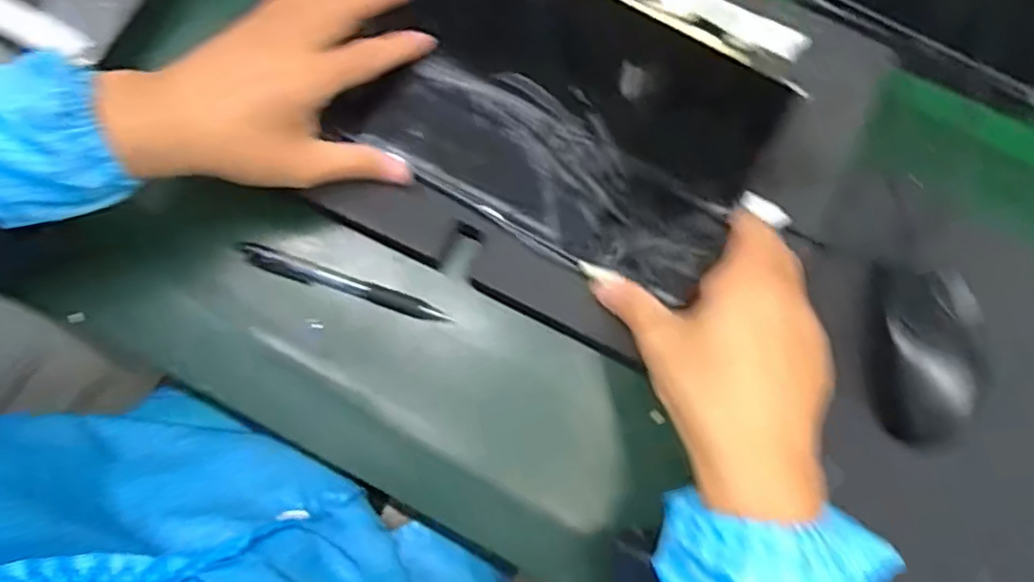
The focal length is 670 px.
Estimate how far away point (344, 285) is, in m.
0.422
